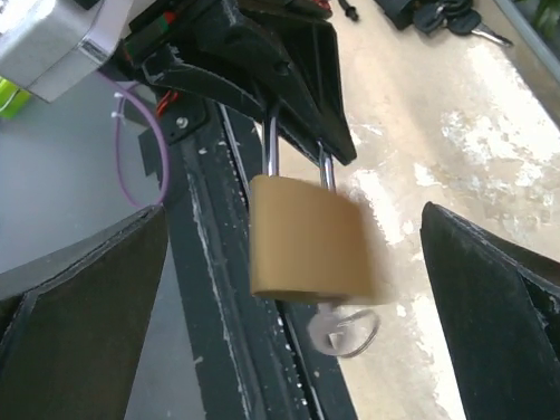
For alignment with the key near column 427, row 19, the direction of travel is right.
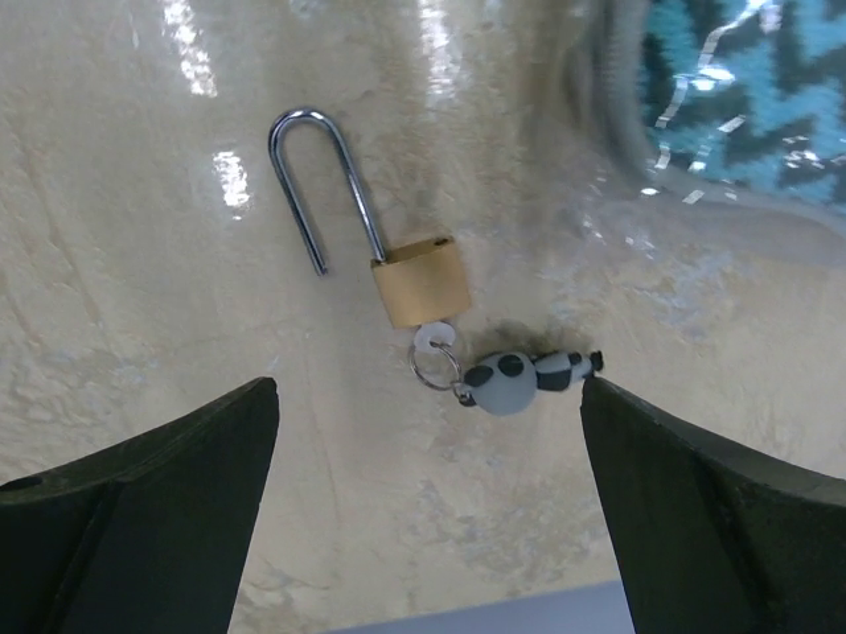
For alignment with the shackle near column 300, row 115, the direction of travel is left.
